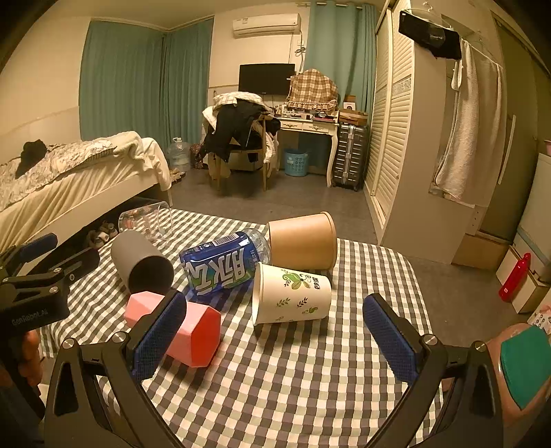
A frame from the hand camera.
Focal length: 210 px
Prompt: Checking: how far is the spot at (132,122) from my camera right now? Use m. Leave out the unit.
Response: 2.331

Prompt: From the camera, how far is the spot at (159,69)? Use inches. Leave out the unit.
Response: 93.1

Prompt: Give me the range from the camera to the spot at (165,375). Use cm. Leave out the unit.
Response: 16.2

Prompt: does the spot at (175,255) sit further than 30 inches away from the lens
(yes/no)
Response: No

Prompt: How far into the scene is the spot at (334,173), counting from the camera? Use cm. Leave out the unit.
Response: 224.1

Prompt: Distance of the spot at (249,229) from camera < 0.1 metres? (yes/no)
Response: No

